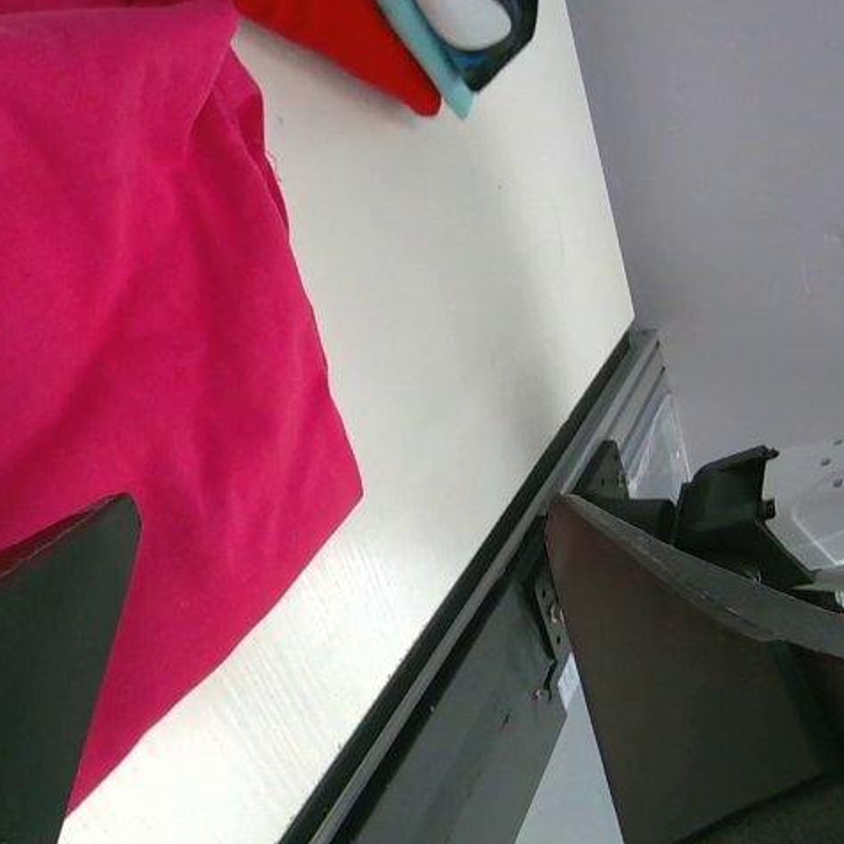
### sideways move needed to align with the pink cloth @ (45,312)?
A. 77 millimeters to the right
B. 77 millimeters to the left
B. 77 millimeters to the left

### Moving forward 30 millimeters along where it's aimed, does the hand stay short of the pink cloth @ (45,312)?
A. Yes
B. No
A. Yes

